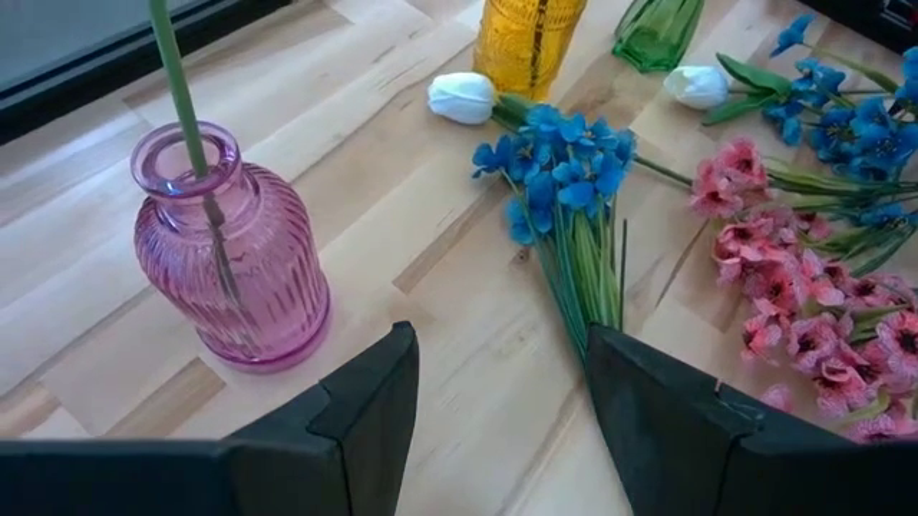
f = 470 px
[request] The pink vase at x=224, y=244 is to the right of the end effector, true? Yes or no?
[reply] no
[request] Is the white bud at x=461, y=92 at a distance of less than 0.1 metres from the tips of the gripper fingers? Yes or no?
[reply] no
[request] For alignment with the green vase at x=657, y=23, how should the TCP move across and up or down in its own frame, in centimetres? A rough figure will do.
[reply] 15 centimetres right / 11 centimetres up
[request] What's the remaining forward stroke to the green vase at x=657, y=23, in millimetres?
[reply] about 321 millimetres
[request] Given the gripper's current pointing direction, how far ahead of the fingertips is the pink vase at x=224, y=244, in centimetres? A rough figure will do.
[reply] about 5 centimetres
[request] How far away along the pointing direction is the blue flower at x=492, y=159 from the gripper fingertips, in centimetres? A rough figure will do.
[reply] about 21 centimetres
